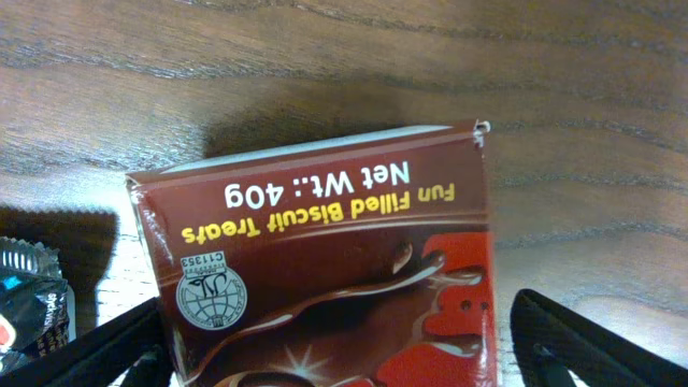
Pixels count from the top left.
Which way should you move, and how far in each direction, so you point directly at the red carton @ (316,245)?
Answer:
0.4 centimetres to the left / 3.7 centimetres up.
